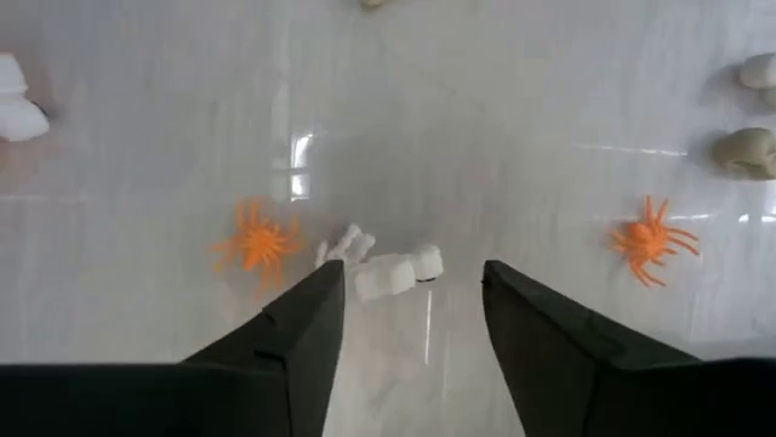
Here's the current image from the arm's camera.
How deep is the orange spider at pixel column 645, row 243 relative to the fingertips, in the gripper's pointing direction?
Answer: Close to 46 millimeters.
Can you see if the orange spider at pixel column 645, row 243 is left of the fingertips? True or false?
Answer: false
